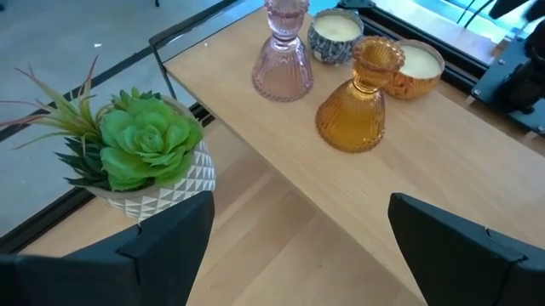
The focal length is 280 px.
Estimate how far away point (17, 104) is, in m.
1.56
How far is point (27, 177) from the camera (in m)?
1.35
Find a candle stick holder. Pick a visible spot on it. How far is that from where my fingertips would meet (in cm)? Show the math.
Where the fingertips would meet: at (300, 203), depth ~ 11.0 cm
Candle stick holder: at (351, 111), depth ~ 24.8 cm
Forward = object depth - fingertip depth = 24.8 - 11.0 = 13.8 cm
Right of the fingertips ~ 5.9 cm
Down from the fingertips ~ -5.9 cm
Distance = sqrt(forward**2 + right**2 + down**2) = sqrt(13.8**2 + 5.9**2 + (-5.9)**2) = 16.1 cm
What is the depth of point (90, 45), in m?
1.83
